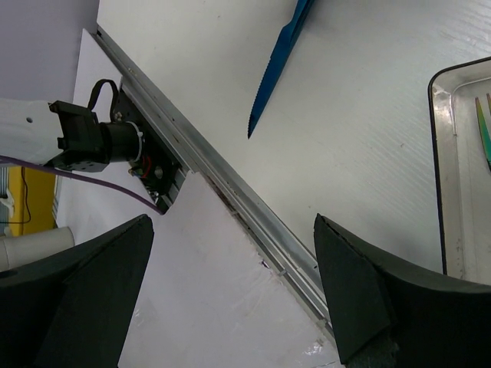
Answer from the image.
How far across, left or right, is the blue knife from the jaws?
Right 4.7cm
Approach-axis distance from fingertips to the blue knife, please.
21.3cm
